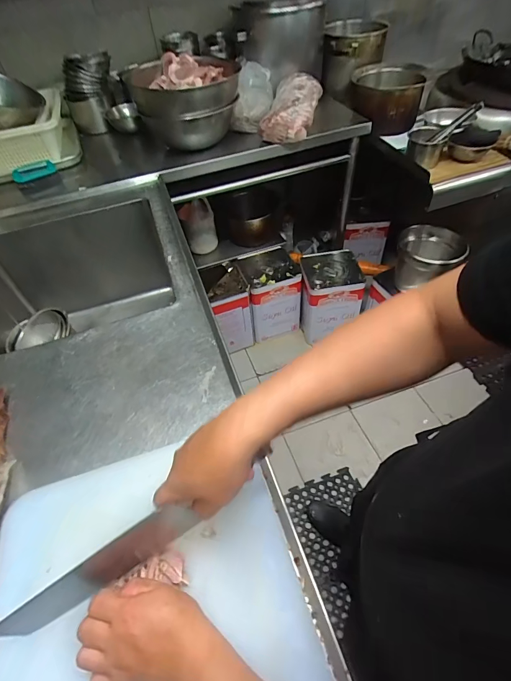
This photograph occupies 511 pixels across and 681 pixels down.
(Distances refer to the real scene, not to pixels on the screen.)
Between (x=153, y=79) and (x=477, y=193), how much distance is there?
1.217 metres

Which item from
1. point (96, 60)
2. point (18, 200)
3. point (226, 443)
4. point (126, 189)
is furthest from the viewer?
point (96, 60)

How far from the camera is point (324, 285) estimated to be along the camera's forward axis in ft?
4.847

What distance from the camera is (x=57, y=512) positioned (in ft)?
1.496

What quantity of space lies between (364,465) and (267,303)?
29.28 inches

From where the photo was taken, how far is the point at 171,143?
4.093 feet

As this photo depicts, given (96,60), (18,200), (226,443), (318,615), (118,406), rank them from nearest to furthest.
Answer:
(226,443), (318,615), (118,406), (18,200), (96,60)

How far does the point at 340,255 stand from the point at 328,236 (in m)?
0.445

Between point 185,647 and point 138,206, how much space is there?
3.601ft

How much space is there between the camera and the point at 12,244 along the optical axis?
1072 millimetres

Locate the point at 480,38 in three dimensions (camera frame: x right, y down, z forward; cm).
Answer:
(92.9, -124.9, 148.9)

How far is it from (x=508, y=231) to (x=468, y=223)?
0.710ft

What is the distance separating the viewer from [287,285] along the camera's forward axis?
151.9cm

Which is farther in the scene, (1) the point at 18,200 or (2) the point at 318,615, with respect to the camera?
(1) the point at 18,200

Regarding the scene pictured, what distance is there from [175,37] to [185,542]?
1.731m

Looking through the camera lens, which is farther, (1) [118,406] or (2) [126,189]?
(2) [126,189]

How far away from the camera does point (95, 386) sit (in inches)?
25.45

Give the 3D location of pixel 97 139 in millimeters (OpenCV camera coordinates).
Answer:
(-659, -837, 1479)

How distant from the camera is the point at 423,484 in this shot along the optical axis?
0.297m

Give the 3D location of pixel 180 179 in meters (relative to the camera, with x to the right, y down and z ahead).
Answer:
(-0.259, -0.556, 1.232)

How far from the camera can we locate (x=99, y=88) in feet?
4.495

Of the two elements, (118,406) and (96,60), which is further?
(96,60)

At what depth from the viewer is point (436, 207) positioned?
46.78 inches
